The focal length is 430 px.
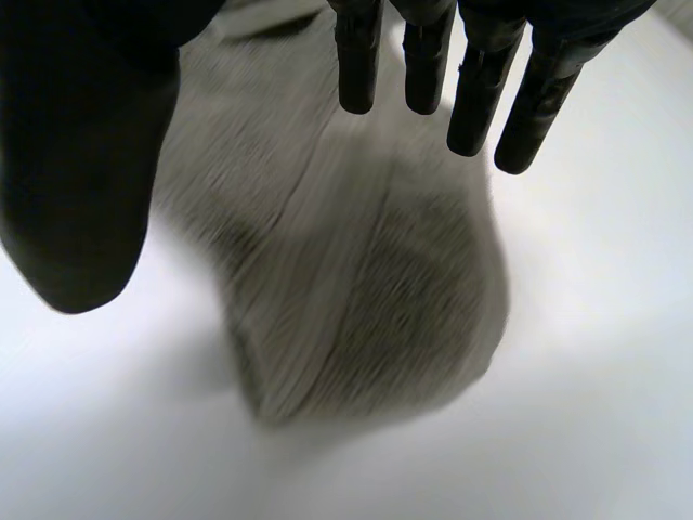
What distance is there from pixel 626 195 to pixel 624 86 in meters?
0.209

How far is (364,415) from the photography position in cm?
18.6

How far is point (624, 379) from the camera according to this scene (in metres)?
0.231

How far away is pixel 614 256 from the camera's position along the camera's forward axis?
0.927ft

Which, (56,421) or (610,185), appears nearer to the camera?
(56,421)

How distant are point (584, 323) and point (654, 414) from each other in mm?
56

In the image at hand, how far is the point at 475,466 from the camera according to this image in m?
0.189

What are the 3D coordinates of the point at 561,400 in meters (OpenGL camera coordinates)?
(0.111, -0.073, -0.216)

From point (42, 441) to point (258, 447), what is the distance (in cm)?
7.7

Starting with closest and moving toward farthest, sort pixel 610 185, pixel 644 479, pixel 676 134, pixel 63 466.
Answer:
1. pixel 63 466
2. pixel 644 479
3. pixel 610 185
4. pixel 676 134

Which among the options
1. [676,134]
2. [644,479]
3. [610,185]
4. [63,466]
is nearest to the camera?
[63,466]

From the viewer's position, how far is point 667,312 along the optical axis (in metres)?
0.266

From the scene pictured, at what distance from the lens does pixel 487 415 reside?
20.2cm

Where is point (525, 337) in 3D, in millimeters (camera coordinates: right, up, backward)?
(98, -44, -228)

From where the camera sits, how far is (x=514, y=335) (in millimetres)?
227

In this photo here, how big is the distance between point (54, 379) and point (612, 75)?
0.567 m

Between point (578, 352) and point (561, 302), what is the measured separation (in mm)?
30

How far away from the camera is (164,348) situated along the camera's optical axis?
0.575 feet

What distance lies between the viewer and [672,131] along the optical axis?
43.7 centimetres

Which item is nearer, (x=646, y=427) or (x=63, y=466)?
(x=63, y=466)

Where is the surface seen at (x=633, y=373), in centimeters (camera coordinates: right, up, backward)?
(16.2, -6.5, -23.5)

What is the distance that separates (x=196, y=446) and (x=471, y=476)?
118 millimetres
